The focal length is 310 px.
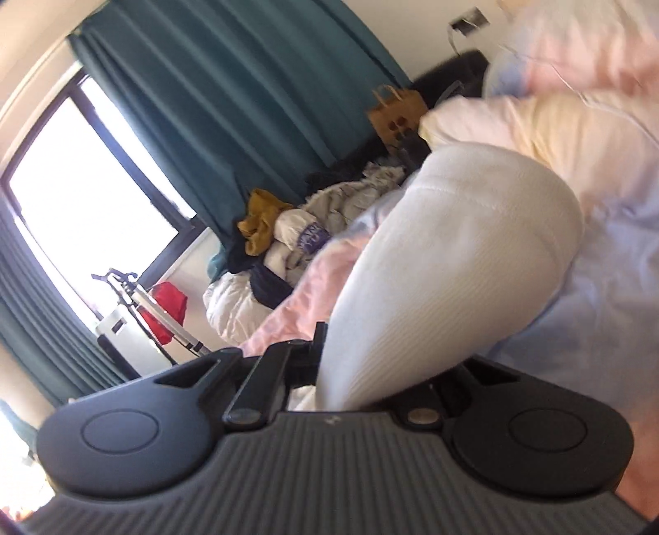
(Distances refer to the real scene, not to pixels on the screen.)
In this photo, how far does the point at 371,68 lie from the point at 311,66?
35.3 cm

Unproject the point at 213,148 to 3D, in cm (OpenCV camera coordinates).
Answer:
(-61.0, -53.3, 138.3)

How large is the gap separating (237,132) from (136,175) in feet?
2.252

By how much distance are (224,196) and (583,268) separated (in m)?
1.457

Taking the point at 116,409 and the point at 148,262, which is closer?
the point at 116,409

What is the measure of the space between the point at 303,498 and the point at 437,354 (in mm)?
42

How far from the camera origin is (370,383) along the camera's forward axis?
6.4 cm

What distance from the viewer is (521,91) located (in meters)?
0.473

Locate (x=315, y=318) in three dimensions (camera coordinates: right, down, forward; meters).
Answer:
(-0.031, 0.093, 0.451)

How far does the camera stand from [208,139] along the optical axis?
1374 millimetres

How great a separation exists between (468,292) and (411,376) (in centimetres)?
2.3

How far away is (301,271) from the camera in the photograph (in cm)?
108.1

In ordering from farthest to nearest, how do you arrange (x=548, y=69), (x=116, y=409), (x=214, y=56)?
(x=214, y=56)
(x=548, y=69)
(x=116, y=409)

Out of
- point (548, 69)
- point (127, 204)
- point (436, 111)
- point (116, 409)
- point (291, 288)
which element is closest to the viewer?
point (116, 409)

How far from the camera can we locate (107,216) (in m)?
1.503

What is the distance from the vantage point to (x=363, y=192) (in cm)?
113.3

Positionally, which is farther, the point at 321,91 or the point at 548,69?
the point at 321,91

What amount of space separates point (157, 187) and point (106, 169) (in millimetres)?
412

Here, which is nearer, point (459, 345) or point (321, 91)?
point (459, 345)

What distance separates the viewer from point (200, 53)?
126.7 centimetres

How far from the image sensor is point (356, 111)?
5.195 ft

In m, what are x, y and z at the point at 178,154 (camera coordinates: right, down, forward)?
(-0.783, -0.503, 1.320)

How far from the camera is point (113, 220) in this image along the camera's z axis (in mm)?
1523
